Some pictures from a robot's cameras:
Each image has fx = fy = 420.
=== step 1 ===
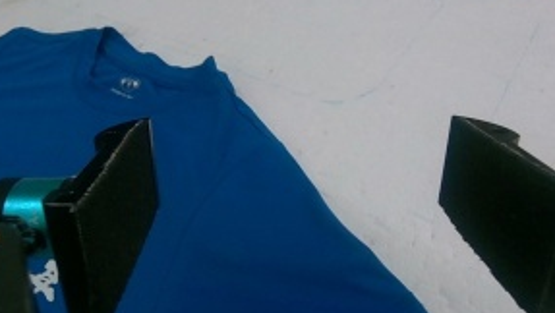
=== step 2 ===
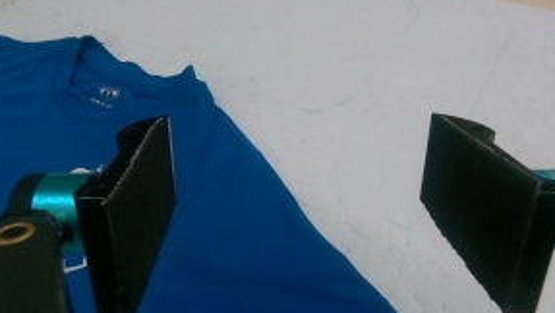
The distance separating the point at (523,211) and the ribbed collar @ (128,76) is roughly 0.303 m.
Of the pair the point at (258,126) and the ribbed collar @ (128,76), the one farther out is the ribbed collar @ (128,76).
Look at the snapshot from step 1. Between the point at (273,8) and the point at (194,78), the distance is 0.117 m.
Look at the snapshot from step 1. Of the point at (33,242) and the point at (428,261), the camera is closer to the point at (33,242).
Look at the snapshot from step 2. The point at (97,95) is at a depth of 0.307 m.
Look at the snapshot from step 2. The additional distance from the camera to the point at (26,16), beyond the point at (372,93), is 0.129 m.
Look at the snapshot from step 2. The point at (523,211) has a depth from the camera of 0.073 m.
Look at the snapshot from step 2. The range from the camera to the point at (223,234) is 0.214 m.
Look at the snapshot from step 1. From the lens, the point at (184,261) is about 0.204 m away.
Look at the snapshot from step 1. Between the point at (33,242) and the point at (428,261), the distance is 0.175 m.
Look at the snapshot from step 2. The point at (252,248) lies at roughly 0.208 m from the camera.
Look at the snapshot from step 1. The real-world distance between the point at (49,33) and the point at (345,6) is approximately 0.268 m.
